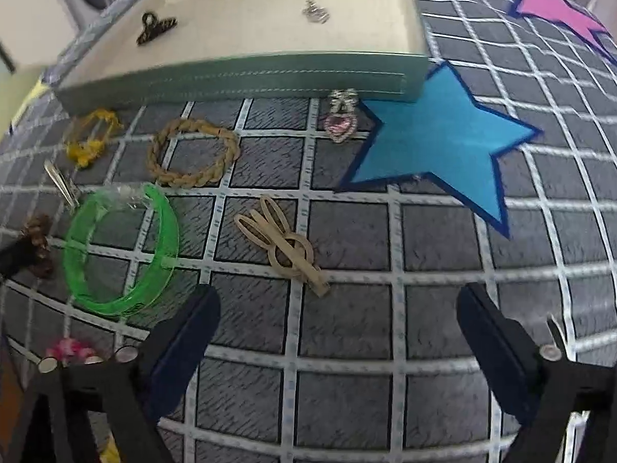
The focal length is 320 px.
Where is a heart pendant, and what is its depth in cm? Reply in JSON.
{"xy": [338, 125], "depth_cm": 16.9}
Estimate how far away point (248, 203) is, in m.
0.152
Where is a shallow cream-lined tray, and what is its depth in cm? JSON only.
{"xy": [243, 37], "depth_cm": 22.5}
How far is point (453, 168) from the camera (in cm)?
16.0
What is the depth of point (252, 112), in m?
0.185
